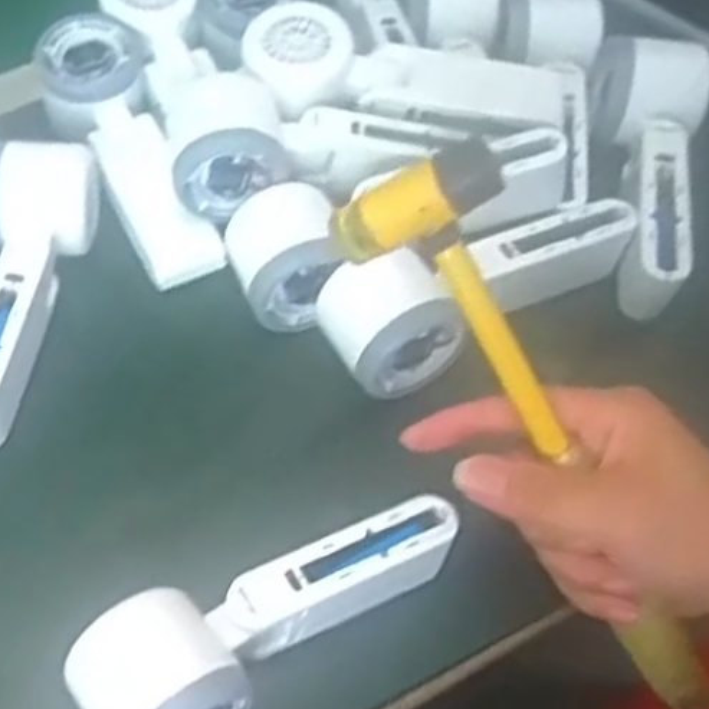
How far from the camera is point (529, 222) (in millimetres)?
519

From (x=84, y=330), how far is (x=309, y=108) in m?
0.160

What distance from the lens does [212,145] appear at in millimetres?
479

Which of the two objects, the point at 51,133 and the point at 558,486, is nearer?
the point at 558,486

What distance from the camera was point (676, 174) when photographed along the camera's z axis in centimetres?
54.1

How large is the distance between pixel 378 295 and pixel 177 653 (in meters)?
0.188

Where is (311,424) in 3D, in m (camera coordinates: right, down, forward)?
(-0.022, 0.035, 0.495)

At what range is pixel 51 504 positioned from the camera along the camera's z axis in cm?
45.8

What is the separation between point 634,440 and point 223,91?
10.48 inches

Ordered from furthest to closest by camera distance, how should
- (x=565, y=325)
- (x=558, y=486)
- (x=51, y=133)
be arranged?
(x=51, y=133), (x=565, y=325), (x=558, y=486)

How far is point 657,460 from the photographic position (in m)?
0.408

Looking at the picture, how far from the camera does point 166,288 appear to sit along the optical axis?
51.5 cm

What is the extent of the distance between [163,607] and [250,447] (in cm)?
12.5

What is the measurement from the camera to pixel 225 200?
50.8 centimetres

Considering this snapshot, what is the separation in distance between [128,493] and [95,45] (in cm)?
25.3

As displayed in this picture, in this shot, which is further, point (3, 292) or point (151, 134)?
point (151, 134)

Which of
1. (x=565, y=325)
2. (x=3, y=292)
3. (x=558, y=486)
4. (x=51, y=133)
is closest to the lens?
(x=558, y=486)

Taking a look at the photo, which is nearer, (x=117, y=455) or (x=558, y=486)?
(x=558, y=486)

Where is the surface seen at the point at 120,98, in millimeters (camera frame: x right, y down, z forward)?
(-128, -139, 541)

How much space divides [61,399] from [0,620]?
113mm

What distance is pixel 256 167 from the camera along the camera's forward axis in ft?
1.627

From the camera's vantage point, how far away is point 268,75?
513 mm

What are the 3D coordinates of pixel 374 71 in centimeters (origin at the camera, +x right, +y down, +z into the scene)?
(0.8, -14.9, 54.4)
